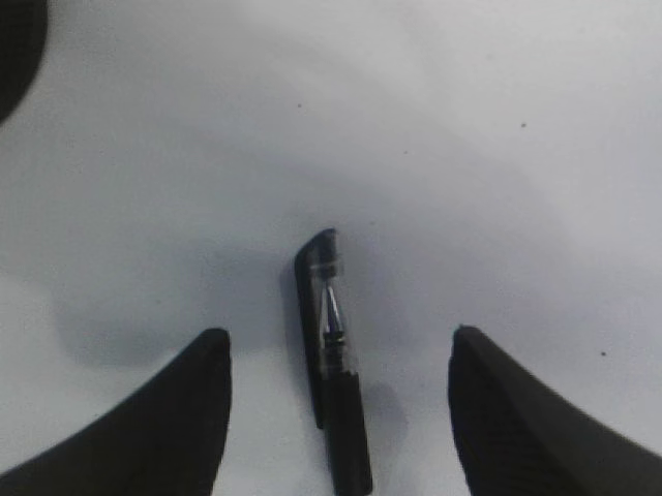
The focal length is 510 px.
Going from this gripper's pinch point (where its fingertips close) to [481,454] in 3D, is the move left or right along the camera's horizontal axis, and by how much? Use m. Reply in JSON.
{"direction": "right", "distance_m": 0.027}

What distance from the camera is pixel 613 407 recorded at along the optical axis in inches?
5.50

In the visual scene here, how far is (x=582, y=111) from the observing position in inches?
5.63

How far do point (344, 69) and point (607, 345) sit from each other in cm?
10.5

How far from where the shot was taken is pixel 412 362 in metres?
0.138

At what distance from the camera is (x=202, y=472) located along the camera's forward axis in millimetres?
98

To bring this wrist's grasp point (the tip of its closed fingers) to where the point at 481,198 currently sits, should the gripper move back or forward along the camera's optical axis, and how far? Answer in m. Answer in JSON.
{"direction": "forward", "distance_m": 0.020}

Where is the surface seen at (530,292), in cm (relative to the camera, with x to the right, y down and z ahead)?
(5.4, 1.7, 14.0)

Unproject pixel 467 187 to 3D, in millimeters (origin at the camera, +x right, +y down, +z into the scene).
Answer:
(37, -12, 141)

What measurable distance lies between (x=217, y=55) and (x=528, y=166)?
91 mm

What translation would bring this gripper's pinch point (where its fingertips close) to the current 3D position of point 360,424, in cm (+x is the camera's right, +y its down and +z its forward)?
(0.5, 1.8, 1.1)

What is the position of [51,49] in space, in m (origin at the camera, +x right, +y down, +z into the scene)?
(-0.075, -0.049, 0.138)

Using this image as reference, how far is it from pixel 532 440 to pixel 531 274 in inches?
2.83

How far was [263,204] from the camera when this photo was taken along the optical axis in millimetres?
138

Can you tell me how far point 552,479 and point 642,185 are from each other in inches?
4.11

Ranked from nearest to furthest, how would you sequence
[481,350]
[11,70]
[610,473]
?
1. [610,473]
2. [481,350]
3. [11,70]

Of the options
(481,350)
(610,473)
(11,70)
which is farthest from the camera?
(11,70)

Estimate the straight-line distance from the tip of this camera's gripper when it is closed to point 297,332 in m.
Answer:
0.020

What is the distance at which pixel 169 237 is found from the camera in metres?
0.137

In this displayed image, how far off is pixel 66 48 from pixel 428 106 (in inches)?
3.91

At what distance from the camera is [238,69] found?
140 mm

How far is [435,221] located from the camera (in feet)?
0.460

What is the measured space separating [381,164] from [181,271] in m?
0.061

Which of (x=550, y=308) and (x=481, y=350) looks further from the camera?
(x=550, y=308)

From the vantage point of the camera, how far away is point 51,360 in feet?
0.440

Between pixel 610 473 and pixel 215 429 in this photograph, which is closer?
pixel 610 473

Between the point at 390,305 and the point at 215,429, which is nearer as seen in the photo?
the point at 215,429
